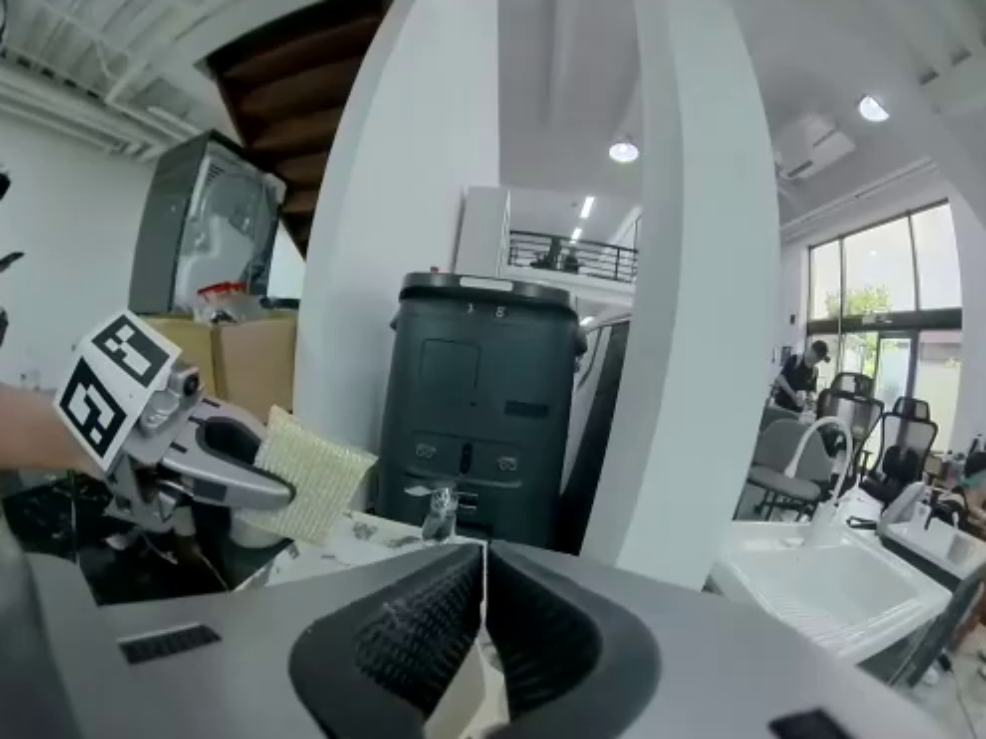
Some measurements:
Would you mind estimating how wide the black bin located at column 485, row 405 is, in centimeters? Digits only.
53.3
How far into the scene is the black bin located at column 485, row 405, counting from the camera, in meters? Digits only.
0.814
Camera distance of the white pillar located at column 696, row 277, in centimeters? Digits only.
41.7
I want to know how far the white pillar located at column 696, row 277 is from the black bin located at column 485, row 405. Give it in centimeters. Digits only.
57.2
